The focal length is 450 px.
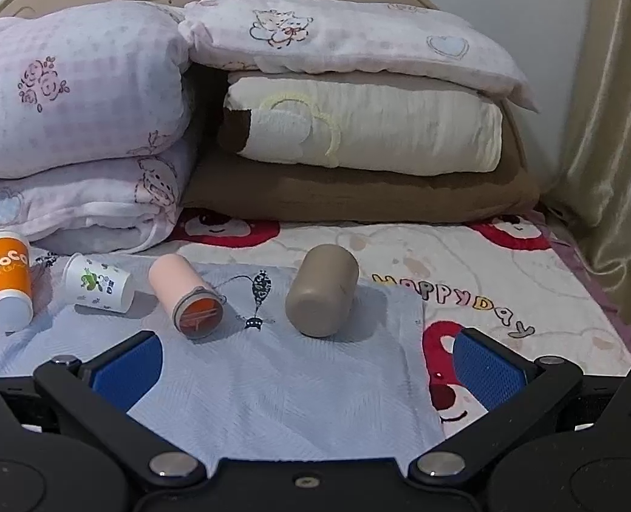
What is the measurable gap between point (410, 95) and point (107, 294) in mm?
552

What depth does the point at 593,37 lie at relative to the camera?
1000 mm

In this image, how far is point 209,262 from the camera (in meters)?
0.681

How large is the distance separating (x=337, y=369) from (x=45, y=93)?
52.6cm

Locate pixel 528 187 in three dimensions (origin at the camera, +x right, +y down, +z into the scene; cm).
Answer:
(40.6, -12.7, 78.8)

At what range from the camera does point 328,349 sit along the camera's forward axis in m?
0.527

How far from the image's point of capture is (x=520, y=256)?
0.756m

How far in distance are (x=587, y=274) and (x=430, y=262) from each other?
12.26 inches

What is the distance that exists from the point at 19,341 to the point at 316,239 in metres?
0.489

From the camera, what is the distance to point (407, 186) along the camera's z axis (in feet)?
2.551

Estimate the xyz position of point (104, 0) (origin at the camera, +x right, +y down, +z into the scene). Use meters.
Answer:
(-0.518, -0.621, 0.895)

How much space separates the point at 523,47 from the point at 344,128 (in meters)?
0.780

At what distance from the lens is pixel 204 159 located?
762mm

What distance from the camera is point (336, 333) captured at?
55.1 cm

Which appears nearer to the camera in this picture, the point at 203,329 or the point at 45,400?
the point at 45,400

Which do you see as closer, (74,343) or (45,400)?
(45,400)

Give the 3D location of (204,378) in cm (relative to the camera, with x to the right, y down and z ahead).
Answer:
(-12.0, 13.5, 47.3)

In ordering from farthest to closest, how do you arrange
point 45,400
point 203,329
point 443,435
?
1. point 203,329
2. point 443,435
3. point 45,400

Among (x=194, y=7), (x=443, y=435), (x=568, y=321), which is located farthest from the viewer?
(x=194, y=7)

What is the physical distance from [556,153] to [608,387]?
1.423 metres

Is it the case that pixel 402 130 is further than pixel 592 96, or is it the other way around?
pixel 592 96

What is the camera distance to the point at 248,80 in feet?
2.237

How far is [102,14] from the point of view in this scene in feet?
1.859
